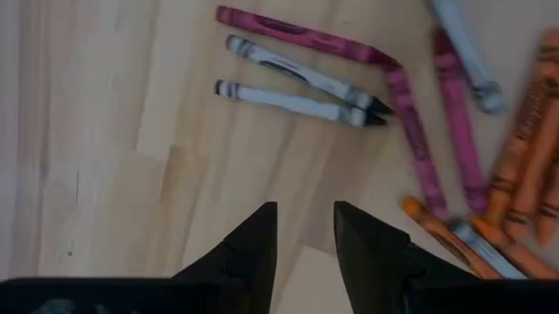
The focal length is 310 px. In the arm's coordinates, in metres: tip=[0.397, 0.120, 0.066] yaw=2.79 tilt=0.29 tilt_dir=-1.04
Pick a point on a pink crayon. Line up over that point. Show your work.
Pink crayon: pixel (446, 59)
Where the gripper would land: (329, 180)
Gap right in the picture ≈ 0.053 m
Gap up in the picture ≈ 0.061 m
Picture right, in the arm's axes = (cos(yaw), sin(yaw)) = (cos(2.79), sin(2.79)) = (-0.939, 0.344)
Picture up, in the arm's axes = (-sin(yaw), cos(yaw)) = (-0.344, -0.939)
Move = gap right * picture right + gap up * picture up = 0.053 * (-0.939, 0.344) + 0.061 * (-0.344, -0.939) = (-0.071, -0.039) m
Target = tip + move = (0.397, 0.120) + (-0.071, -0.039) = (0.326, 0.081) m
Distance to move = sqrt((-0.071)^2 + (-0.039)^2) = 0.081 m
Lined up to begin with (within 0.02 m)? 0.081 >= 0.02, so no
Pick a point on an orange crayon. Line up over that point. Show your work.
Orange crayon: pixel (555, 43)
Where the gripper would land: (329, 180)
Gap right in the picture ≈ 0.096 m
Gap up in the picture ≈ 0.066 m
Picture right, in the arm's axes = (cos(yaw), sin(yaw)) = (cos(2.79), sin(2.79)) = (-0.939, 0.344)
Picture up, in the arm's axes = (-sin(yaw), cos(yaw)) = (-0.344, -0.939)
Move = gap right * picture right + gap up * picture up = 0.096 * (-0.939, 0.344) + 0.066 * (-0.344, -0.939) = (-0.113, -0.029) m
Target = tip + move = (0.397, 0.120) + (-0.113, -0.029) = (0.284, 0.091) m
Distance to move = sqrt((-0.113)^2 + (-0.029)^2) = 0.117 m
Lined up to begin with (within 0.02 m)? 0.117 >= 0.02, so no
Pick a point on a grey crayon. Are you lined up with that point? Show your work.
Grey crayon: pixel (240, 46)
Where the gripper would land: (329, 180)
Gap right in the picture ≈ -0.046 m
Gap up in the picture ≈ 0.071 m
Picture right, in the arm's axes = (cos(yaw), sin(yaw)) = (cos(2.79), sin(2.79)) = (-0.939, 0.344)
Picture up, in the arm's axes = (-sin(yaw), cos(yaw)) = (-0.344, -0.939)
Move = gap right * picture right + gap up * picture up = -0.046 * (-0.939, 0.344) + 0.071 * (-0.344, -0.939) = (0.019, -0.082) m
Target = tip + move = (0.397, 0.120) + (0.019, -0.082) = (0.416, 0.038) m
Distance to move = sqrt(0.019^2 + (-0.082)^2) = 0.084 m
Lined up (within 0.02 m)? 0.084 >= 0.02, so no
